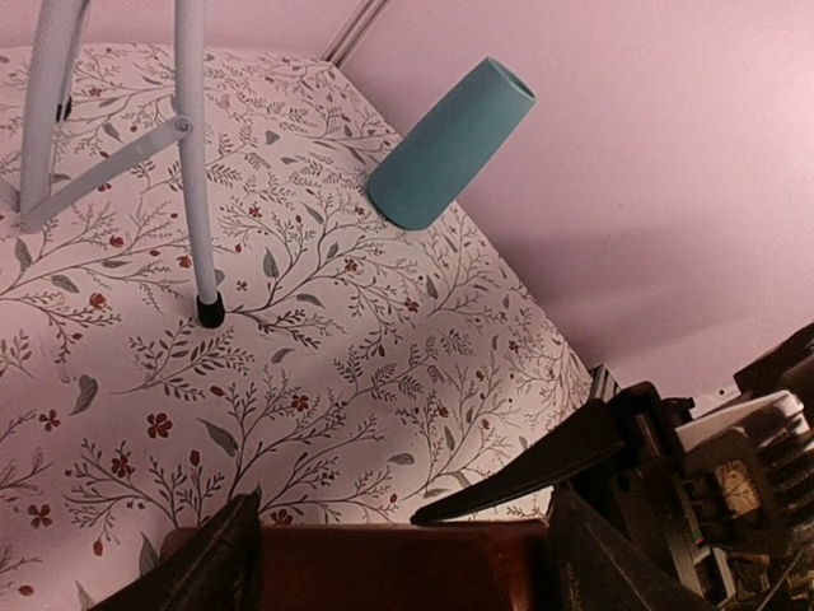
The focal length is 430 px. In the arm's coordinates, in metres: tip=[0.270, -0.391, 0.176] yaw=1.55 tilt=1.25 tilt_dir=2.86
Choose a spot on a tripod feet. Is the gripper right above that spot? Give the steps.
Tripod feet: pixel (210, 312)
Going straight down, the gripper lands at: (357, 531)
Error right in the image ≈ -0.038 m
Error up in the image ≈ 0.151 m
Image right, in the arm's axes = (cos(yaw), sin(yaw)) = (cos(1.55), sin(1.55)) = (0.021, 1.000)
Image up, in the arm's axes = (-sin(yaw), cos(yaw)) = (-1.000, 0.021)
Move = error right × image right + error up × image up = -0.038 × (0.021, 1.000) + 0.151 × (-1.000, 0.021) = (-0.152, -0.035) m
Target = tip + move = (0.270, -0.391) + (-0.152, -0.035) = (0.118, -0.426) m
Distance to move = √((-0.152)² + (-0.035)²) = 0.156 m
Lined up (within 0.02 m)? 0.156 ≥ 0.02, so no
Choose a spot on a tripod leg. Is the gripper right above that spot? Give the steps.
Tripod leg: pixel (187, 51)
Going straight down, the gripper lands at: (357, 531)
Error right in the image ≈ -0.111 m
Error up in the image ≈ 0.150 m
Image right, in the arm's axes = (cos(yaw), sin(yaw)) = (cos(1.55), sin(1.55)) = (0.021, 1.000)
Image up, in the arm's axes = (-sin(yaw), cos(yaw)) = (-1.000, 0.021)
Move = error right × image right + error up × image up = -0.111 × (0.021, 1.000) + 0.150 × (-1.000, 0.021) = (-0.152, -0.108) m
Target = tip + move = (0.270, -0.391) + (-0.152, -0.108) = (0.118, -0.499) m
Distance to move = √((-0.152)² + (-0.108)²) = 0.186 m
Lined up (within 0.02 m)? 0.186 ≥ 0.02, so no
